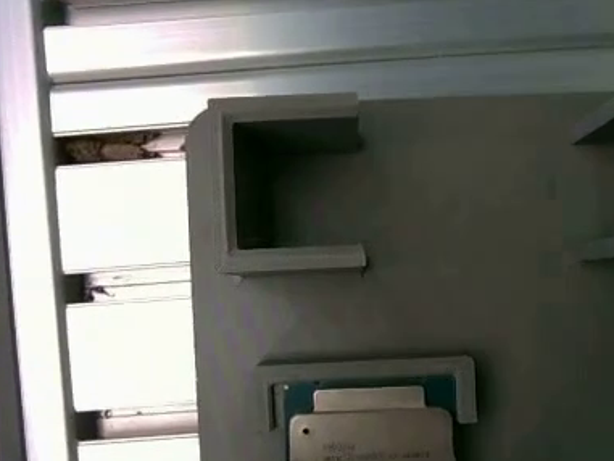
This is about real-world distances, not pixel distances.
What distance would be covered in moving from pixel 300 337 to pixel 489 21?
0.346 ft

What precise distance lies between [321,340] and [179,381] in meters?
0.043

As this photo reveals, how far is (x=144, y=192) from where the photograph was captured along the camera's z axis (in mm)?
189

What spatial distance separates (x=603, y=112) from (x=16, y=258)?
165 millimetres

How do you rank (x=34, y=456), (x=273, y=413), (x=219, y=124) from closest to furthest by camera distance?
(x=219, y=124)
(x=273, y=413)
(x=34, y=456)

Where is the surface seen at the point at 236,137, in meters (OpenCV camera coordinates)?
(-0.015, -0.020, 0.146)

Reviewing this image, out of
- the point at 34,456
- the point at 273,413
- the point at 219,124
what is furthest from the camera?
the point at 34,456

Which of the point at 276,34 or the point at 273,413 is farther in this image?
the point at 276,34

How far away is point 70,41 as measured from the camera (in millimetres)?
194

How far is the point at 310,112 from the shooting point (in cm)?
14.3

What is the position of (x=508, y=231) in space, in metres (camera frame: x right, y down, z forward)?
(0.056, 0.000, 0.175)

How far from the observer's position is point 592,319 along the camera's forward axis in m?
0.172

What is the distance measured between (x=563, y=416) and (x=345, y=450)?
6.3cm

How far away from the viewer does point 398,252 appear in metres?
0.177

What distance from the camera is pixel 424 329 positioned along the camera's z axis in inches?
6.89

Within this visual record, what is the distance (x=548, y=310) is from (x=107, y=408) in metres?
0.129

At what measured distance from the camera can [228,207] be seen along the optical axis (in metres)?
0.142

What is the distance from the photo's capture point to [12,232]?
191 millimetres

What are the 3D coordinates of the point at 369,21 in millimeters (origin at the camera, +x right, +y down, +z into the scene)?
(18, -60, 189)

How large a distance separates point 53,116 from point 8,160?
18 millimetres

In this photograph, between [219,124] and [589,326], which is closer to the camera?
[219,124]

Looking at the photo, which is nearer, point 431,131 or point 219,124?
point 219,124

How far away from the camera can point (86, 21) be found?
0.197m
